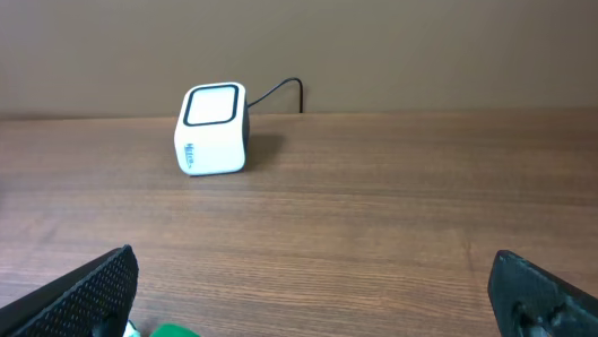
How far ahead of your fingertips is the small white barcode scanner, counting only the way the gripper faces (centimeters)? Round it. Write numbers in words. Thirty-six centimetres.
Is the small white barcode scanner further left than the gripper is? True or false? True.
